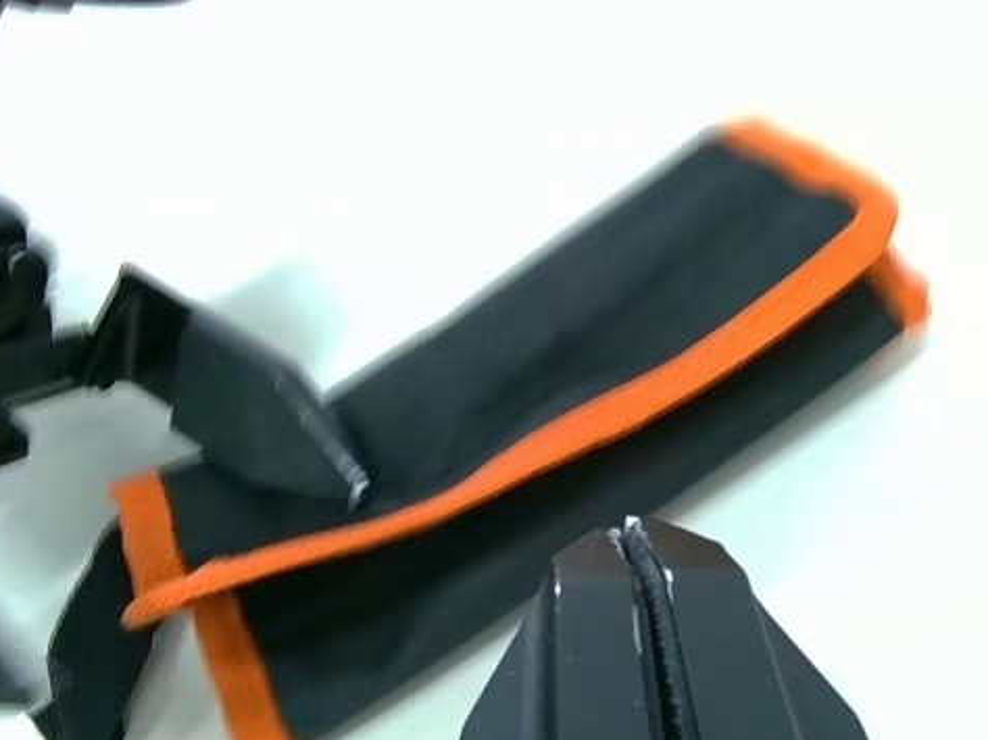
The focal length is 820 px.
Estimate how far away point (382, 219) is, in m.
0.229
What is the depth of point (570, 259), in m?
0.200
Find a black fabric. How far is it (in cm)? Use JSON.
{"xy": [670, 263], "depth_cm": 19.0}
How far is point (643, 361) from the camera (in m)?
0.177
